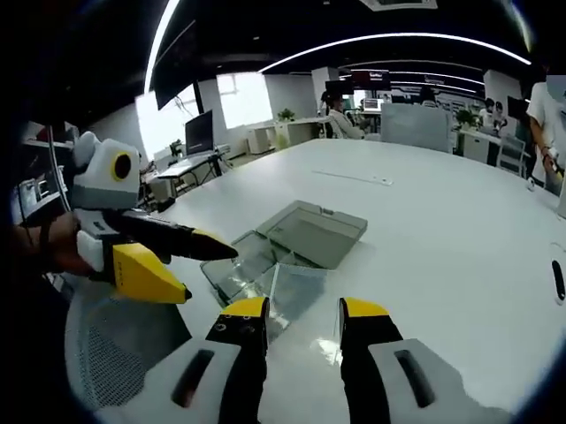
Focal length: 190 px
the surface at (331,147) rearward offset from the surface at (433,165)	16.4 inches.
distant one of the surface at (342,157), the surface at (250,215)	The surface at (342,157).
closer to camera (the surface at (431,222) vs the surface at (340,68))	The surface at (431,222).
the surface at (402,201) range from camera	16.1 inches.
